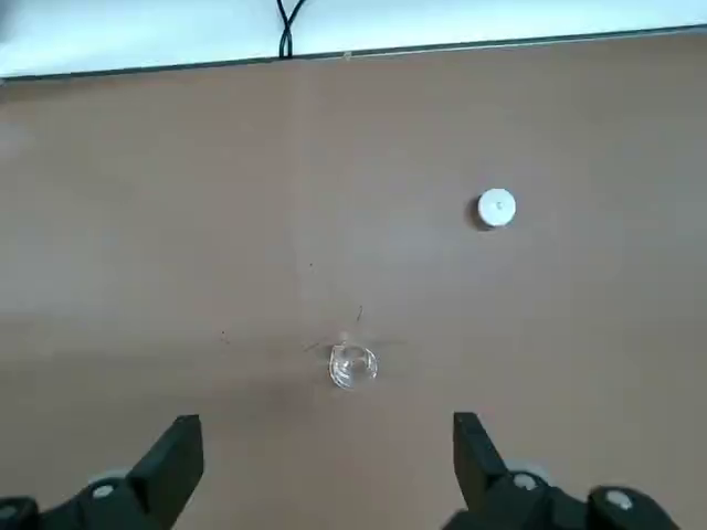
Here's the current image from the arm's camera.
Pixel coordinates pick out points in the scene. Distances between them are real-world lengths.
the point at (x=660, y=336)–the point at (x=37, y=123) distance: 95.2 centimeters
viewer distance to the point at (x=687, y=171): 62.4 centimeters
depth of the point at (x=37, y=123): 61.4 centimeters
the point at (x=37, y=94) depth from viewpoint: 61.6 centimeters
the point at (x=660, y=336) z distance from camera: 61.3 centimeters
